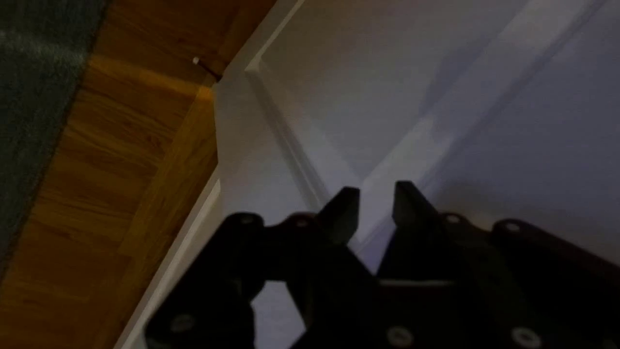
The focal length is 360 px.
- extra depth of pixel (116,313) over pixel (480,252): 43.4 in
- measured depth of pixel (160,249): 45.0 in
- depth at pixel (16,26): 30.7 in
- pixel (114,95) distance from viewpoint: 35.5 in
